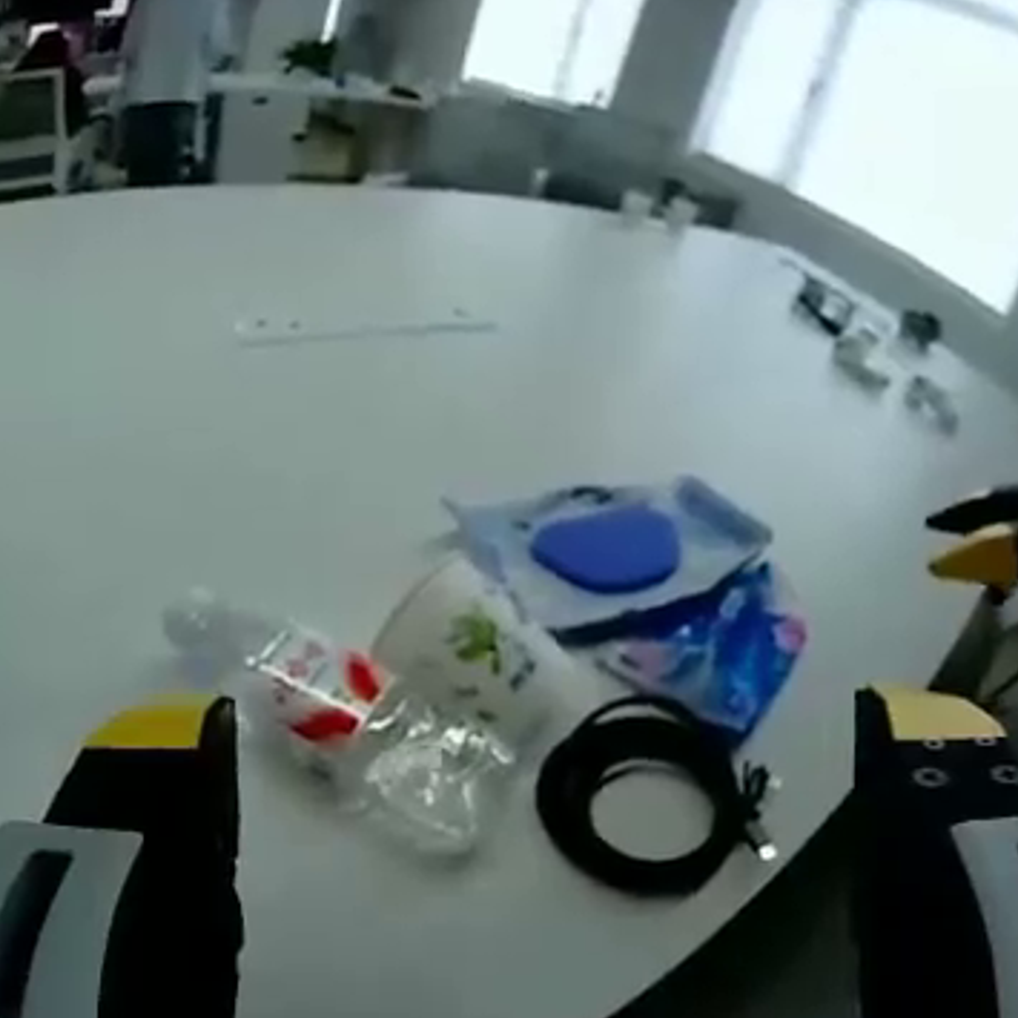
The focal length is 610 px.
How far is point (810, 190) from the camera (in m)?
2.313
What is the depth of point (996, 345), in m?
1.762
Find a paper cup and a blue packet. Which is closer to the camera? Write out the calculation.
Paper cup: pixel (454, 640), depth: about 26.6 cm
Blue packet: pixel (715, 652), depth: about 32.0 cm
Compare the depths: 26.6 < 32.0
Closer to the camera: paper cup
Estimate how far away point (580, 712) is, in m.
0.311
